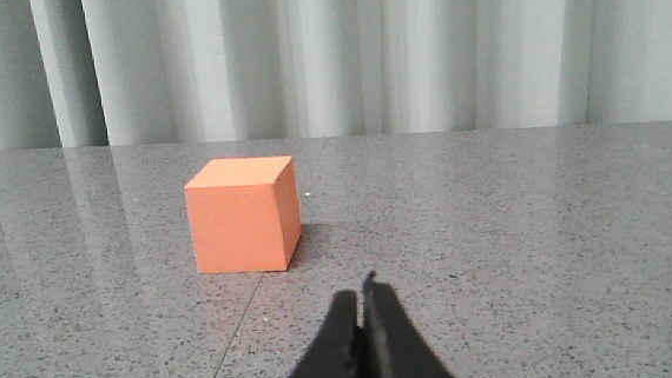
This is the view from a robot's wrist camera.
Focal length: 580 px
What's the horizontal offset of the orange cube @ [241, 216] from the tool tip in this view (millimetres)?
left: 78 millimetres

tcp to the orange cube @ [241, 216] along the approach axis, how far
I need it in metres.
0.245 metres

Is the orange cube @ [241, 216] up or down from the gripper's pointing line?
down

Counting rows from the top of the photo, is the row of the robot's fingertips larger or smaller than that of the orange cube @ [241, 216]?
larger

